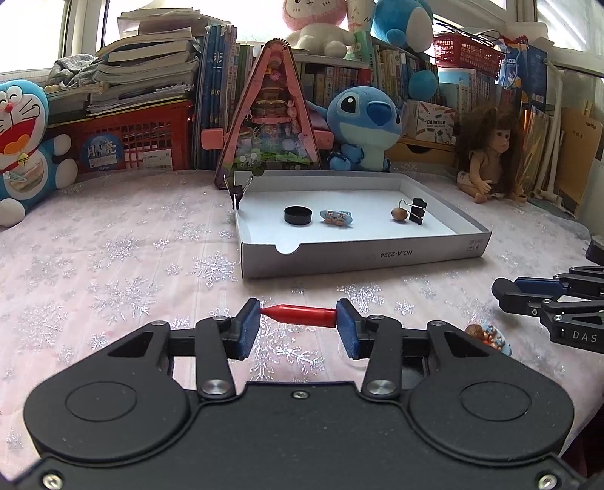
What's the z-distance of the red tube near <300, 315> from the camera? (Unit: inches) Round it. about 6 inches
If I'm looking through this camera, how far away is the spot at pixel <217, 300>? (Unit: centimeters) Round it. about 21 centimeters
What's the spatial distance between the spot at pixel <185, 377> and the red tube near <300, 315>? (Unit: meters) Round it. about 0.09 meters
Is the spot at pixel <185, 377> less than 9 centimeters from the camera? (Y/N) N
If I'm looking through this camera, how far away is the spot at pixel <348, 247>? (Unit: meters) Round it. about 0.25 meters
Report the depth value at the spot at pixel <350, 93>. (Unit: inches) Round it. about 18 inches
